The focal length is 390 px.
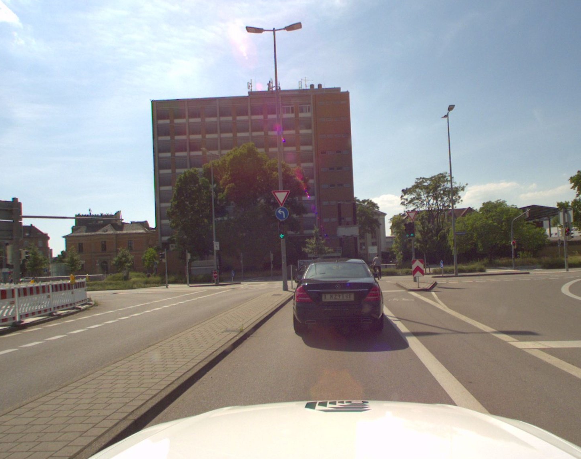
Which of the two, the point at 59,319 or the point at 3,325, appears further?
the point at 59,319

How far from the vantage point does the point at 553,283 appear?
16.2 m

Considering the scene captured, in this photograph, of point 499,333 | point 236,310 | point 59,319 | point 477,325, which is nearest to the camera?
point 499,333

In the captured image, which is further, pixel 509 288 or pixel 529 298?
pixel 509 288

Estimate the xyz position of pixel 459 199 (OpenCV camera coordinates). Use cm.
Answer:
(3167, -552, 6978)

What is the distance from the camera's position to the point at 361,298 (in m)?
6.92

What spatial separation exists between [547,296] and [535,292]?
1.40 m

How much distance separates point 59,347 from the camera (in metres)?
8.06

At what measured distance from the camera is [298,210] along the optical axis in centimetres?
6406

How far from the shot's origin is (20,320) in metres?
11.7

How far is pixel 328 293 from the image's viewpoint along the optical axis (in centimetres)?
704

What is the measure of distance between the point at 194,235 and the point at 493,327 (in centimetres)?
5444

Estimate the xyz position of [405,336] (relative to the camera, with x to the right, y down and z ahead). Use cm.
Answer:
(218, 200, 706)

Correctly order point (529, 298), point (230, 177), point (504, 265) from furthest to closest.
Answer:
1. point (230, 177)
2. point (504, 265)
3. point (529, 298)

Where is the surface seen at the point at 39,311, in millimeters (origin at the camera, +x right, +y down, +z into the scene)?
(-7759, 2568, 12938)

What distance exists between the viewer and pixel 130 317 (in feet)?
40.4

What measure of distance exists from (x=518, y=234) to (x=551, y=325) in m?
45.2

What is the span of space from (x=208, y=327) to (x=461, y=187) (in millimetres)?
70766

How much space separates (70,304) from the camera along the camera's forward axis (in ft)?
50.9

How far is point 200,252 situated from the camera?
59965 mm

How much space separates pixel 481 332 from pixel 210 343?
16.7 ft

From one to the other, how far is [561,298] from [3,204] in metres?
29.3
